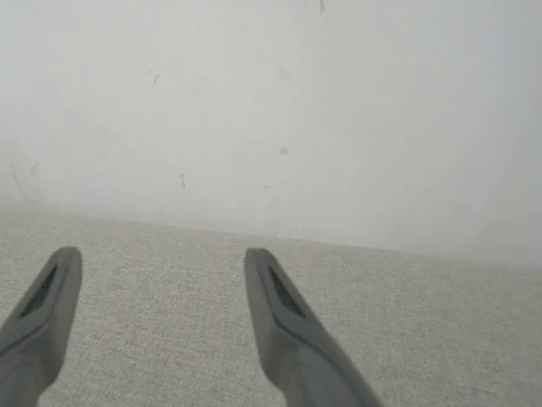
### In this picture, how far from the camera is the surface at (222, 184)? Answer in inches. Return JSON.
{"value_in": 21.1}

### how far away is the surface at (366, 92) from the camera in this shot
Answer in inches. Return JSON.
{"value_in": 18.7}

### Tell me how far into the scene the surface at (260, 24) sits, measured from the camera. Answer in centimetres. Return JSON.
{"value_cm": 45.4}

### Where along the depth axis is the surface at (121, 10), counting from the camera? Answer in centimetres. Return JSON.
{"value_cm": 45.8}

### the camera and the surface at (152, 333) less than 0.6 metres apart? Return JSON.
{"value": true}

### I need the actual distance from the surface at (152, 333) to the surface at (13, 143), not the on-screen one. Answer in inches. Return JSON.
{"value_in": 17.9}

